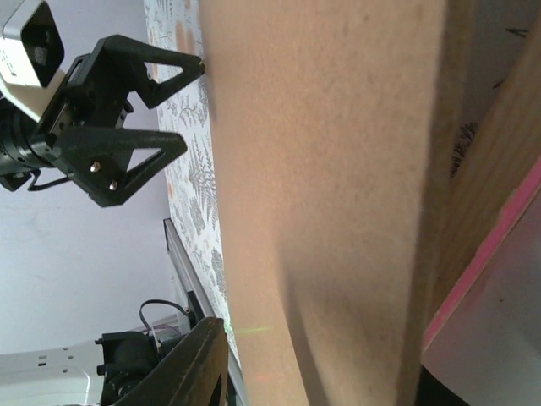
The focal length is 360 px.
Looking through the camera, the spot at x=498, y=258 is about 10 cm away.
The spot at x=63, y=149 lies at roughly 23 cm from the camera.
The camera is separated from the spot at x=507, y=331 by 10 cm.
